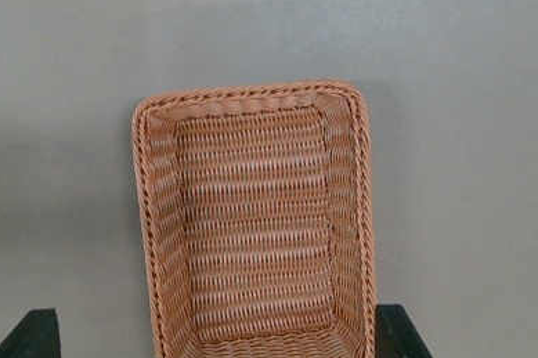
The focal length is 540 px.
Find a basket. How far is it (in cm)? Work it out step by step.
Location: (255, 173)
Opposite edges: (145, 247), (371, 229)
Size in pixels = sqrt((371 - 145)**2 + (247 - 229)**2) = 227 px
Real size ~ 24.1 cm
Distance from the camera = focal length * real size / size in pixels = 540 * 24.1 / 227 = 57.3 cm
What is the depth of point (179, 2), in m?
0.593
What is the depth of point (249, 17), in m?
0.596
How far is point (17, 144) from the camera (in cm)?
61.0
